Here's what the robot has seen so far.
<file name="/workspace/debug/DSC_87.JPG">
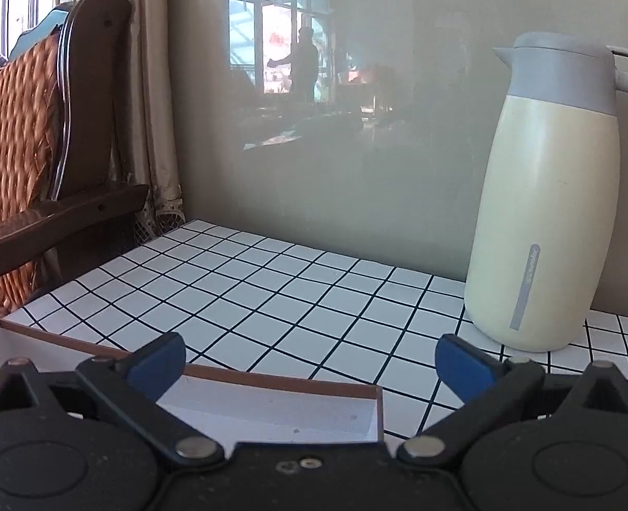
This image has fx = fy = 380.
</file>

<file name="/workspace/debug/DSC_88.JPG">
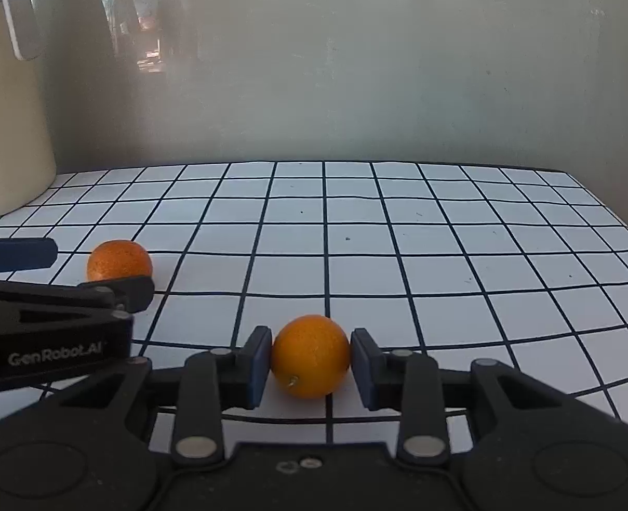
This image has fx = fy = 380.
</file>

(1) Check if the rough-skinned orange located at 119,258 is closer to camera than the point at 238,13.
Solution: yes
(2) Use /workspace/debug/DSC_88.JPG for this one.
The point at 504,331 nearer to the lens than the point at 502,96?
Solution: yes
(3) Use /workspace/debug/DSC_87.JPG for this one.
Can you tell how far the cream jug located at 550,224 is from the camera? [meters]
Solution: The depth of the cream jug located at 550,224 is 0.262 m.
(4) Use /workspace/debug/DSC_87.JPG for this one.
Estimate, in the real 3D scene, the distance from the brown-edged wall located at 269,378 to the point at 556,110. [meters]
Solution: The vector from the brown-edged wall located at 269,378 to the point at 556,110 has a length of 0.281 m.
